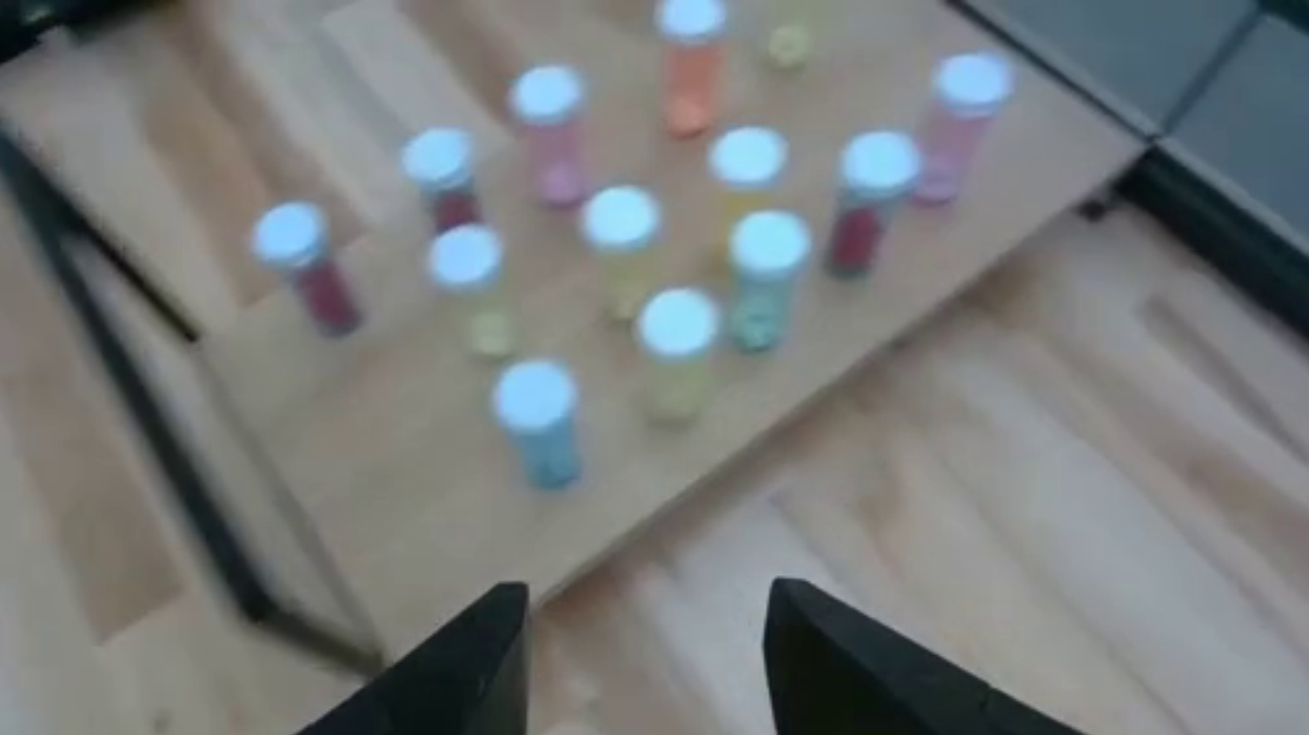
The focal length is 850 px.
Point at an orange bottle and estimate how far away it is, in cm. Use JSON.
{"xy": [692, 43], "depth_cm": 37.1}
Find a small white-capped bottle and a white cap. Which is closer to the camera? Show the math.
Small white-capped bottle: at (679, 314), depth ≈ 29.8 cm
White cap: at (546, 95), depth ≈ 35.2 cm
Comparison: 29.8 < 35.2
Answer: small white-capped bottle
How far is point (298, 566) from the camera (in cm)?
38.8
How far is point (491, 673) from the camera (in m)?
0.08
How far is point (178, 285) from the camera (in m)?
0.46
